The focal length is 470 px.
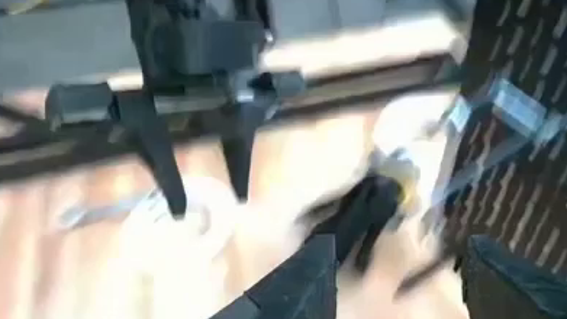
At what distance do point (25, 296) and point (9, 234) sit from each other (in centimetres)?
9.5

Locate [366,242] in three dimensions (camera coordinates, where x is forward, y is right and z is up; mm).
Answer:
(501, 91, -91)

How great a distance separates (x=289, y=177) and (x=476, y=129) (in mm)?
304

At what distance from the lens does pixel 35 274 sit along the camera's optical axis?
0.552 metres

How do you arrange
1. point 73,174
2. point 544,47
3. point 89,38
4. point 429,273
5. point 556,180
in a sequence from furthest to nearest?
1. point 89,38
2. point 73,174
3. point 429,273
4. point 556,180
5. point 544,47

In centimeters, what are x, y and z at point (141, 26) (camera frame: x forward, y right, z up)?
(34.4, -9.5, 9.1)

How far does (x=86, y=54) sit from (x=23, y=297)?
1926 mm

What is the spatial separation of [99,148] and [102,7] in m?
2.151

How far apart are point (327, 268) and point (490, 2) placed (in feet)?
0.825

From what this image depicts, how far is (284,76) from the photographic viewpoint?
0.379 meters

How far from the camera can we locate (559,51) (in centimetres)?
24.2

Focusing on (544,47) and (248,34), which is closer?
(544,47)

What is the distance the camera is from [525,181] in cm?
31.1

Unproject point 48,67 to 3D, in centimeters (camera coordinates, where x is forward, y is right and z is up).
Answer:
(221.3, -99.4, 39.5)

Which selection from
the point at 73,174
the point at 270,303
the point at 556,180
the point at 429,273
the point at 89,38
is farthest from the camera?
the point at 89,38

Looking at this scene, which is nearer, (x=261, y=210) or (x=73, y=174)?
(x=261, y=210)

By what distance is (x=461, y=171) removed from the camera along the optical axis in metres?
0.377

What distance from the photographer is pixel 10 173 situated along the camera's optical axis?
0.649 meters

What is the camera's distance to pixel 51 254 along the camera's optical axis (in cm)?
56.7

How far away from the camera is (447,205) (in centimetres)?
42.5

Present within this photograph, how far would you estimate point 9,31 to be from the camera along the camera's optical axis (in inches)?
96.69

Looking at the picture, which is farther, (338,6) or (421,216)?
(338,6)

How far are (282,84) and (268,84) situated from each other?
1.1 cm
